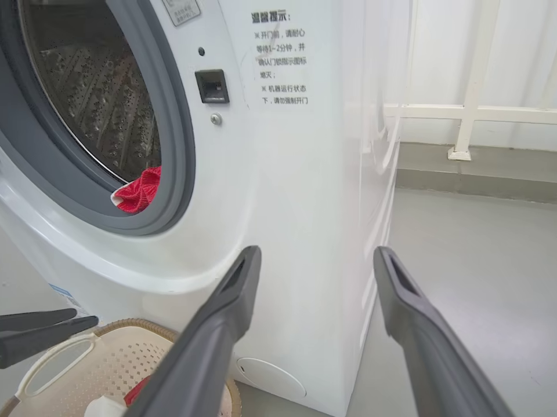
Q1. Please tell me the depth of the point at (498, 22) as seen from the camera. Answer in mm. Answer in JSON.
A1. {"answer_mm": 652}

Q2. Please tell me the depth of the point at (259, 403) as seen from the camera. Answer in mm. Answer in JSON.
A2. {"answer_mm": 430}

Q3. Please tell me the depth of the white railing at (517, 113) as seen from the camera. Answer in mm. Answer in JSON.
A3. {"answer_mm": 683}

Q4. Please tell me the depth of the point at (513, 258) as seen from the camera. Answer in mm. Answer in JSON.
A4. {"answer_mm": 583}

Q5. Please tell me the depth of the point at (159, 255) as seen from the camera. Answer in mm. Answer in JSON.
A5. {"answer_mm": 361}

